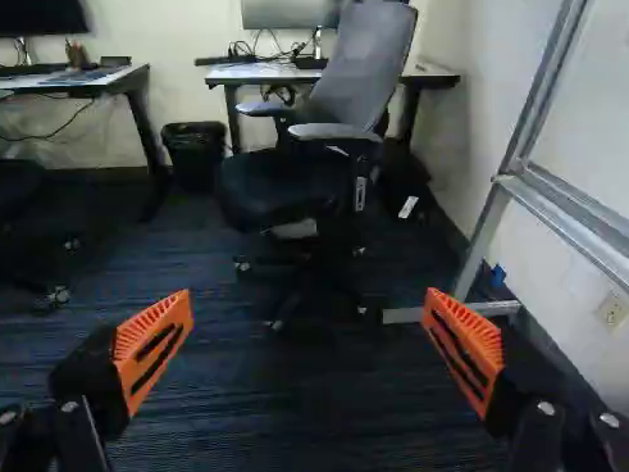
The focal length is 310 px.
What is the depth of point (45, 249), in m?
1.532
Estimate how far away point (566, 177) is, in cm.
66.3
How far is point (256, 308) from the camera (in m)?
1.276
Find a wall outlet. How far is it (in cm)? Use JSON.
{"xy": [614, 311], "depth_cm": 83.6}
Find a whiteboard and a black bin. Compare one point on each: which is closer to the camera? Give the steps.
Whiteboard: pixel (619, 137), depth: about 54.9 cm
Black bin: pixel (195, 144), depth: about 187.8 cm
Depths: 54.9 < 187.8
Answer: whiteboard
